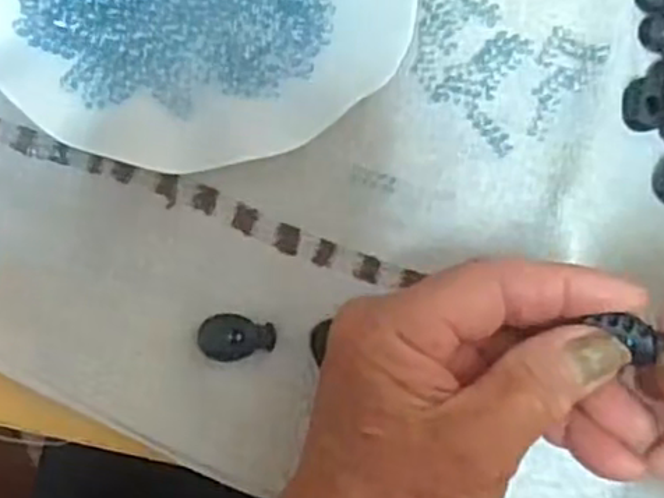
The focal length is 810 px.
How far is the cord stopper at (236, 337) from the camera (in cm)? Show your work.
Opposite edges: (195, 336), (277, 337)
Physical size ≈ 3.1 cm
Size in pixels = √((277 − 195)² + (337 − 336)²) = 82 px
Distance from the camera = focal length × physical size ÷ size in pixels = 810 × 3.1 ÷ 82 = 30.6 cm
